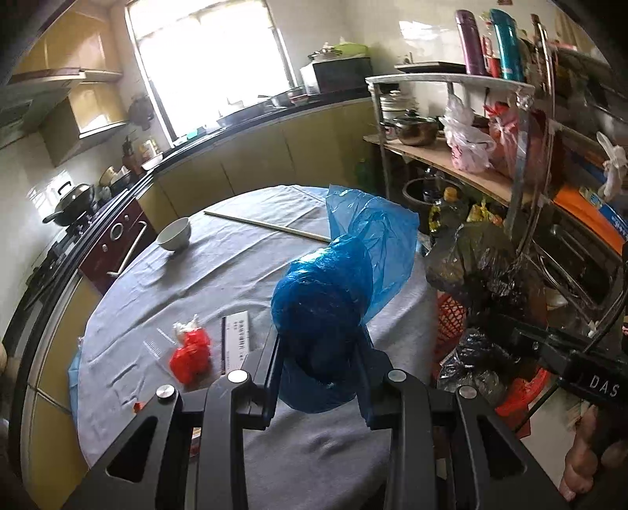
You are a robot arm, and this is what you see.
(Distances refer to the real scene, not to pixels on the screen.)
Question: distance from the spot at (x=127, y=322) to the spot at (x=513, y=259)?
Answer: The actual distance between the spot at (x=127, y=322) and the spot at (x=513, y=259) is close to 26 in.

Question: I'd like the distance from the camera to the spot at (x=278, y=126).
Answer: Seen from the camera, the spot at (x=278, y=126) lies at a depth of 50 in.

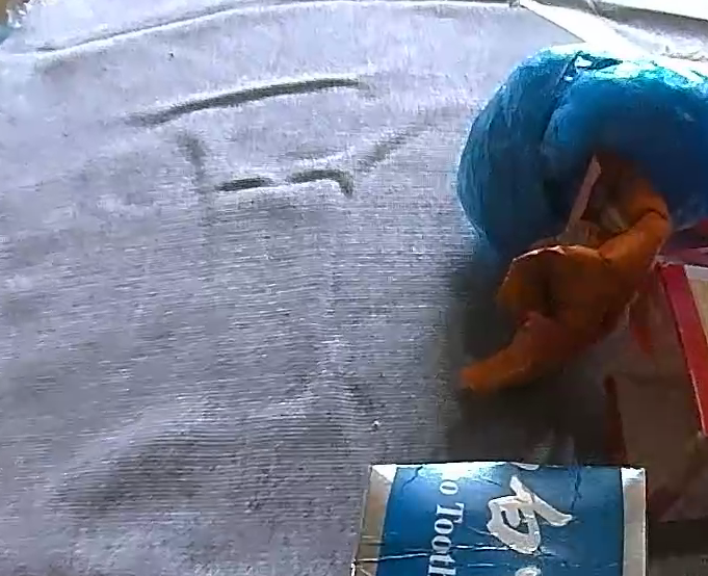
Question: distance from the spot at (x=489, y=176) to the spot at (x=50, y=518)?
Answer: The actual distance between the spot at (x=489, y=176) and the spot at (x=50, y=518) is close to 6 in.

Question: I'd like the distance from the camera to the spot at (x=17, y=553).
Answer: Seen from the camera, the spot at (x=17, y=553) lies at a depth of 6 in.

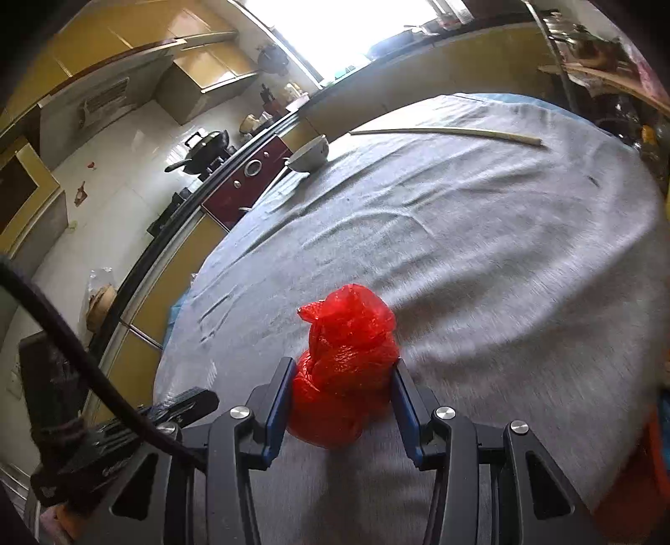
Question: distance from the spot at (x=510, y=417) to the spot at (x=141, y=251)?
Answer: The actual distance between the spot at (x=510, y=417) and the spot at (x=141, y=251) is close to 53 in.

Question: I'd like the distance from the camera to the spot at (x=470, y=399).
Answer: Seen from the camera, the spot at (x=470, y=399) lies at a depth of 4 in.

